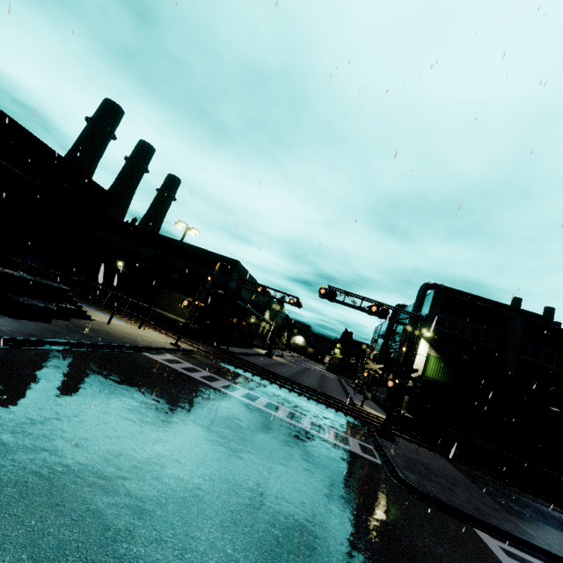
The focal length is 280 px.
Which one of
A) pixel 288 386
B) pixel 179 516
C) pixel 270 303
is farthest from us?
pixel 270 303

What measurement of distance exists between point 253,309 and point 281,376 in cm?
2176

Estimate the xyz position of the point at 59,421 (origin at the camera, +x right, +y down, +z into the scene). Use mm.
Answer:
(-5409, 3417, 6855)

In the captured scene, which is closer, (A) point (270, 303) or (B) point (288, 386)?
(B) point (288, 386)

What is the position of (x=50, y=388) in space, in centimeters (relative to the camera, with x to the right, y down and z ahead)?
(-683, 316, 833)

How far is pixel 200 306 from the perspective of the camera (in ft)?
75.3

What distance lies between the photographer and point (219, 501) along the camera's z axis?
6.24 metres

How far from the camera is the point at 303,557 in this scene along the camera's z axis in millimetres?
5578

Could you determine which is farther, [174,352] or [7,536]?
[174,352]

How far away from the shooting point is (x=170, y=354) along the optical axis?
2009 centimetres

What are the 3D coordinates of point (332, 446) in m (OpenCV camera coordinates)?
(2.42, 7.90, 13.48)

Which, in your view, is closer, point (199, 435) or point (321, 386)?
point (199, 435)

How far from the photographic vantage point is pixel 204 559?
4.66 metres

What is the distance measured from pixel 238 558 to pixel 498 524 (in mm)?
11758

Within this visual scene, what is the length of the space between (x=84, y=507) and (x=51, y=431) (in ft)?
8.28

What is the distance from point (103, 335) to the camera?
16406 millimetres

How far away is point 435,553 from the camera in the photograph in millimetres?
7598

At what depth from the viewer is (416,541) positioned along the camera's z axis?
309 inches

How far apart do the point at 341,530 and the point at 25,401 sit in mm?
8591

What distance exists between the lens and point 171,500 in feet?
18.6

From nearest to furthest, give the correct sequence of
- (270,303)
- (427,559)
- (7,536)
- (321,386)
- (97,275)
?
1. (7,536)
2. (427,559)
3. (97,275)
4. (321,386)
5. (270,303)

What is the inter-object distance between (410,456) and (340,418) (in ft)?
18.9

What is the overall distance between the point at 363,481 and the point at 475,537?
3834mm
